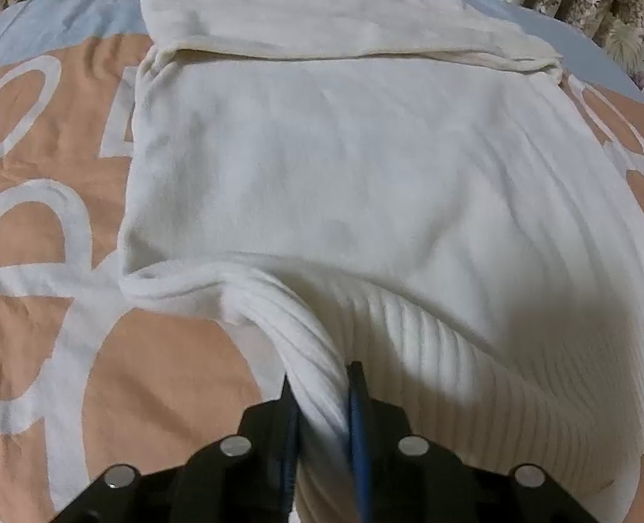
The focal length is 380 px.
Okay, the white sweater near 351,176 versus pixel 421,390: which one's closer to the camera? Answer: Pixel 421,390.
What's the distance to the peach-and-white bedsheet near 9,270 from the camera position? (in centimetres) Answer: 15.4 centimetres.
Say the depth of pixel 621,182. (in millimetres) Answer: 251 millimetres.
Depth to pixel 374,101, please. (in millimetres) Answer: 247 millimetres.
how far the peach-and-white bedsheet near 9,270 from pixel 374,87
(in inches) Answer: 10.4 inches.
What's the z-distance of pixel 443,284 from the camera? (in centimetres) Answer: 17.7 centimetres.
